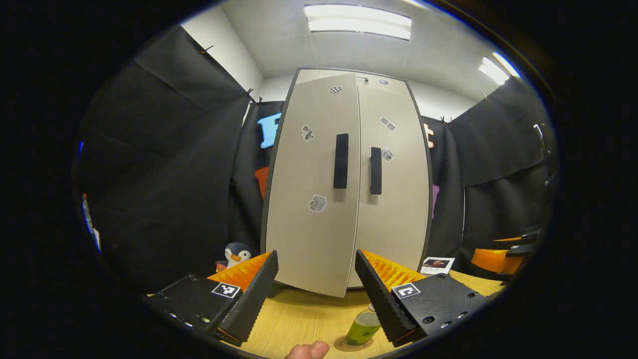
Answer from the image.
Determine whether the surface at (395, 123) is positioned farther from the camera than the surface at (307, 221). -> yes
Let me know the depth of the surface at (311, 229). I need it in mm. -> 356 millimetres
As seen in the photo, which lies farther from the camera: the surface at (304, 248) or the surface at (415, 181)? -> the surface at (415, 181)
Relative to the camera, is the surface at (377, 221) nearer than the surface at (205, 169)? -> yes
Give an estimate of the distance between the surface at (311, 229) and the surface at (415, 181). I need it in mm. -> 323 millimetres
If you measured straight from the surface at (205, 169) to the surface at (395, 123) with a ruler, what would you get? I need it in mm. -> 1000 millimetres
